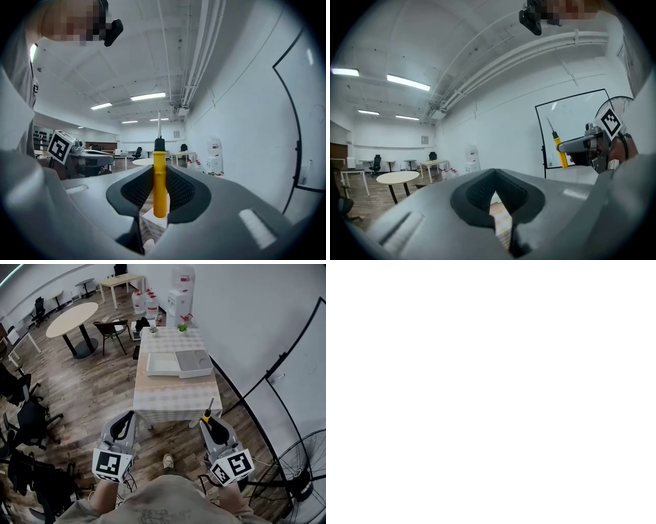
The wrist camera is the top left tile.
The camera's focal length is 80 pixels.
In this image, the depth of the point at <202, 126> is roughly 2.61 meters.
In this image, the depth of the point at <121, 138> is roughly 6.10 meters.
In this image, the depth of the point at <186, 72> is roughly 1.85 meters.
